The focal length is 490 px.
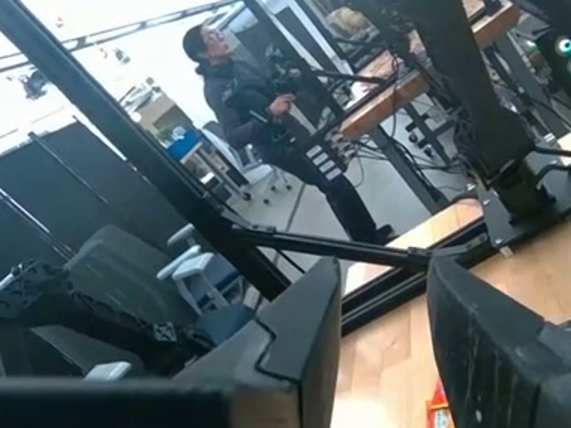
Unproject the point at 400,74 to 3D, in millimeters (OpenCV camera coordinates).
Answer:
(486, -587, 1985)

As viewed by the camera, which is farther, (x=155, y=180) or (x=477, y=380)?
(x=155, y=180)

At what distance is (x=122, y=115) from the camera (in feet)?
2.15

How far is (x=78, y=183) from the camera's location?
3.10 metres

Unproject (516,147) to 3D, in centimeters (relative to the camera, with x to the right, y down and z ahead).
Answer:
(27.2, -7.9, 54.3)

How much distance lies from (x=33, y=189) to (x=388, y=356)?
8.940ft

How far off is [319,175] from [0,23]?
5.398 ft

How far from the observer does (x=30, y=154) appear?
3.00 metres

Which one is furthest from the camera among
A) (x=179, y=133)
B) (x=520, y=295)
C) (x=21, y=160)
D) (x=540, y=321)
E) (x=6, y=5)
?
(x=179, y=133)

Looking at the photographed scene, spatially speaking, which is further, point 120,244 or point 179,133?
point 179,133

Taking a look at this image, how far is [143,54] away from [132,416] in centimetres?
528.5

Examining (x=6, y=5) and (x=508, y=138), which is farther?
(x=6, y=5)

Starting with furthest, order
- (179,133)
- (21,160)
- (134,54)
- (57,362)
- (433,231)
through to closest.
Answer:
(179,133) > (134,54) > (21,160) > (57,362) > (433,231)

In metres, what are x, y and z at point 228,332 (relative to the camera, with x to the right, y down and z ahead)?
(-0.218, 0.473, 1.991)

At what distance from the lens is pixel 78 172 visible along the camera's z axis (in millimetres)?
3150

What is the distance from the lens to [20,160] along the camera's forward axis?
293.1cm

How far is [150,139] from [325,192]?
66.27 inches

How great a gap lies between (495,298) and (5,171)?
3.16m

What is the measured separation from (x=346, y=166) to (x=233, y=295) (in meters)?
0.91

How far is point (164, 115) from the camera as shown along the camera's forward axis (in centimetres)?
521.7

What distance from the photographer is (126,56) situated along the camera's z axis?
4.87 meters

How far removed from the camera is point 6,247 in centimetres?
256.7

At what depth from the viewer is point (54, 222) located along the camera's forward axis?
282.8 cm
